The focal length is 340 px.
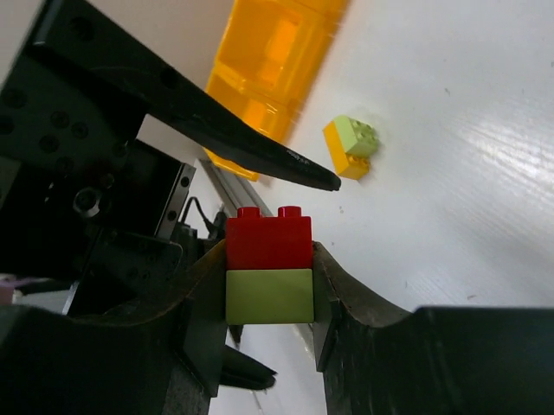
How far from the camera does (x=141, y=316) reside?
0.222 feet

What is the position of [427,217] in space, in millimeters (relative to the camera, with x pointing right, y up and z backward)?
(127, -11, -302)

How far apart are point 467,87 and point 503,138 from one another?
5.8 cm

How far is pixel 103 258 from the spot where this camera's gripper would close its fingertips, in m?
0.077

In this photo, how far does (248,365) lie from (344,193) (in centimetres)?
27.6

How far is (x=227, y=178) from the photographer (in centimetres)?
67.2

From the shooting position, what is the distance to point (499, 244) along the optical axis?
252 mm

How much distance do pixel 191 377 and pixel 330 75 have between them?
422 mm

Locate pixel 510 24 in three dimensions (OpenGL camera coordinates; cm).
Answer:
(17.8, 14.3, -26.5)

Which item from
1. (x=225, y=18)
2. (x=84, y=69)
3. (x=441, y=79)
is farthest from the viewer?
(x=225, y=18)

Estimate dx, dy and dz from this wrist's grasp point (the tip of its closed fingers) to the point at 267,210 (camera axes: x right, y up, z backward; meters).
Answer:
(-0.021, 0.011, -0.373)

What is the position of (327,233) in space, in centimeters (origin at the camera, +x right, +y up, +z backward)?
(5.1, -3.4, -40.5)

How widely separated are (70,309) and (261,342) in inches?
14.53

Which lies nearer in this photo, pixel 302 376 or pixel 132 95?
pixel 132 95

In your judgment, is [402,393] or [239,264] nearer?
[402,393]

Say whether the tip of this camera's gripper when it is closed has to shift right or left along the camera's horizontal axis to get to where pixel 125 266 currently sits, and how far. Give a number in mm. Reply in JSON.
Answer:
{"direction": "left", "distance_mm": 71}

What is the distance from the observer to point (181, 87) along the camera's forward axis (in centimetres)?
13.3

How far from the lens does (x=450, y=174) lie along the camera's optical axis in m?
0.290

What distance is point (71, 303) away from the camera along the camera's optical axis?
146mm

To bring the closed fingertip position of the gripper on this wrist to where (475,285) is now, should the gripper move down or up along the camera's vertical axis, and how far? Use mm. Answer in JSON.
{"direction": "down", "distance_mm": 44}

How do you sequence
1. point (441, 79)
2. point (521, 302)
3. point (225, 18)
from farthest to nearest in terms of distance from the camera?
point (225, 18) → point (441, 79) → point (521, 302)

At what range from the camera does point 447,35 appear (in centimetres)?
31.0

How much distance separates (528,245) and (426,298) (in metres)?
0.091

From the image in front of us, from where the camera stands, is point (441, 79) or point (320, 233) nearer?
point (441, 79)

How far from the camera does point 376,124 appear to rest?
14.31 inches

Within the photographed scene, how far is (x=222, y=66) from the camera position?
1.758ft

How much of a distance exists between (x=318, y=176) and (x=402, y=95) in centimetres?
24.4
